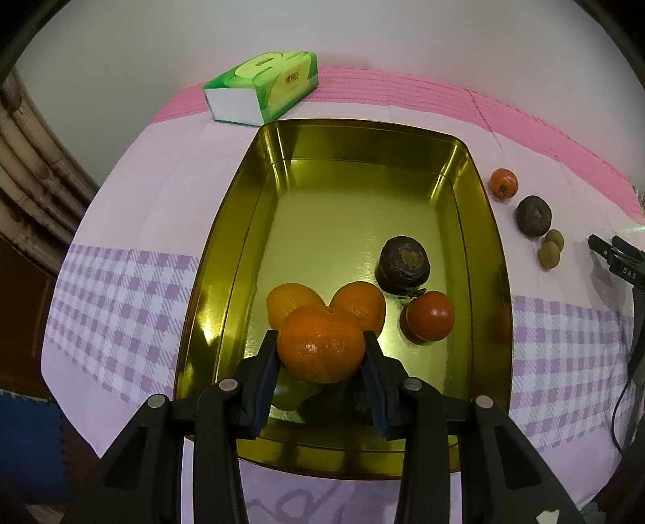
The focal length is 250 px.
how much deeper in the frame is point x=404, y=207 than point x=498, y=328
In millimeters, please.
Answer: 78 millimeters
What distance separates point x=305, y=214 from the camera? In millimeters, please.
Answer: 195 millimeters
From this vantage point, how far off is point x=339, y=90? In millimeters, please.
Answer: 289 millimeters
I'd like to know which is nearer the camera: point x=223, y=253 or point x=447, y=156.
Answer: Point x=223, y=253
i need the depth for point x=251, y=331
In millimeters, please.
Answer: 161 millimeters
Report the point-to-point distance between point x=339, y=90 and point x=447, y=156. In millimeters, please.
Answer: 213 millimeters
Give me the direct distance from point x=404, y=207 to point x=498, y=328. In millimeters, please.
Answer: 121 millimeters
